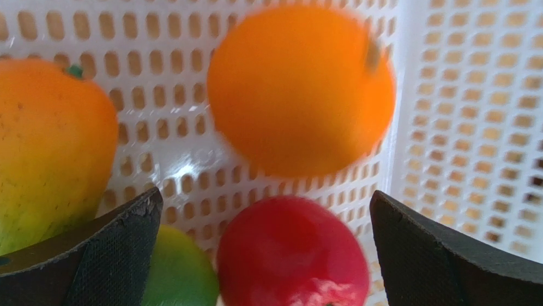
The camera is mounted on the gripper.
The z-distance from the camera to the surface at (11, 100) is 105 millimetres.
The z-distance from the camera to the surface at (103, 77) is 152 millimetres.
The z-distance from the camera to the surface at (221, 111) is 175 millimetres.
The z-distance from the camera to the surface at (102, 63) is 150 millimetres.
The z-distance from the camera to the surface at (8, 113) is 104 millimetres.
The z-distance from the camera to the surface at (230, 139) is 179 millimetres.
